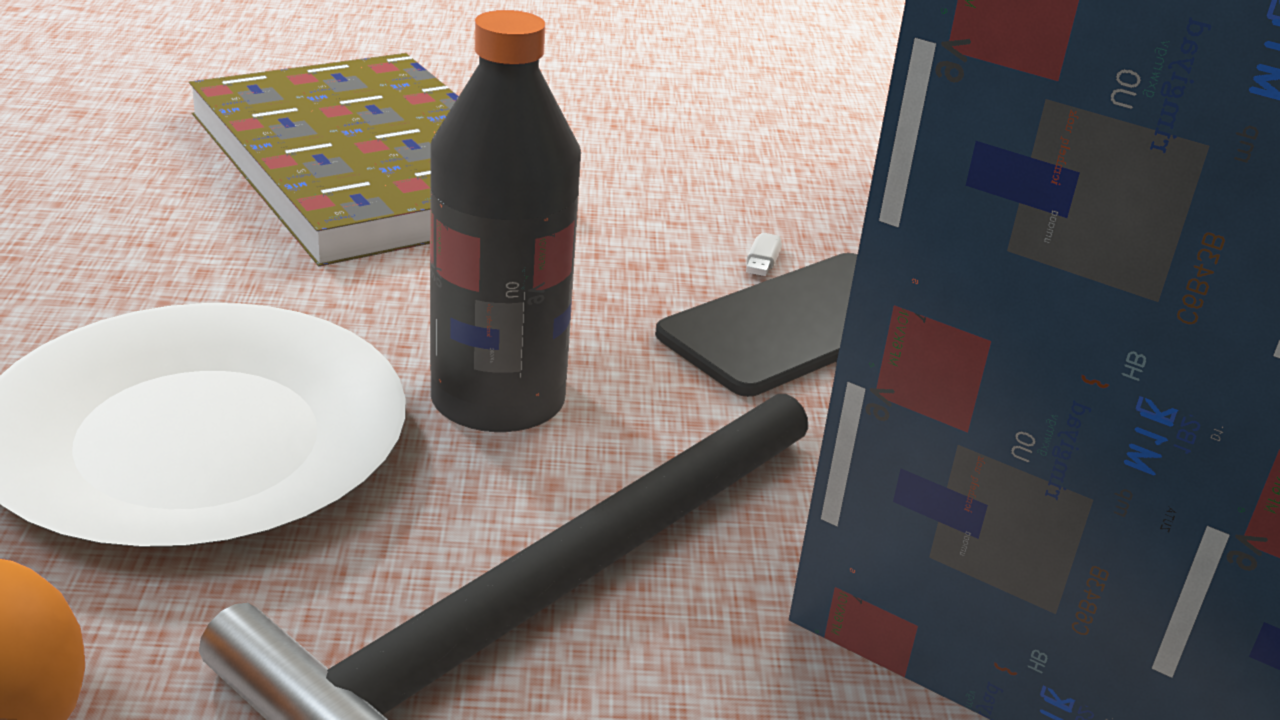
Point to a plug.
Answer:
(763, 254)

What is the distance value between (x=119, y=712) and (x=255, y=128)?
0.467 metres

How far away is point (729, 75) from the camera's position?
3.570 ft

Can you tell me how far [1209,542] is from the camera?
45.2cm

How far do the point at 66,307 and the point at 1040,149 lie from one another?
0.521m

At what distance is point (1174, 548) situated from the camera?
46.0cm

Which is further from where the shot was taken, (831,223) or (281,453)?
(831,223)

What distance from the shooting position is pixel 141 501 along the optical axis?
59.7cm

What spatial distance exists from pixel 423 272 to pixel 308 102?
0.201 m

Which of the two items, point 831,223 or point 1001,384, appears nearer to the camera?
point 1001,384

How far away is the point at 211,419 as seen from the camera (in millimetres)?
650

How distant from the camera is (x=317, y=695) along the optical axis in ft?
1.587

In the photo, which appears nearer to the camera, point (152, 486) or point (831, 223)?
point (152, 486)

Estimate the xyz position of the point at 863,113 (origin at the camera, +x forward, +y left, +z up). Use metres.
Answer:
(1.045, -0.168, 0.185)

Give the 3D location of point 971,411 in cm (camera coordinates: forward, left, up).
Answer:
(48.1, -11.5, -1.8)

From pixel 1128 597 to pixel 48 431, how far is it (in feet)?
1.511

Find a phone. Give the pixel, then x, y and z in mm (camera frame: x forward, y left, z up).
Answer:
(766, 328), at (753, -68, 17)

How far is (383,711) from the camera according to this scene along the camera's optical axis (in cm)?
50.2

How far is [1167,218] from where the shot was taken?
0.415m
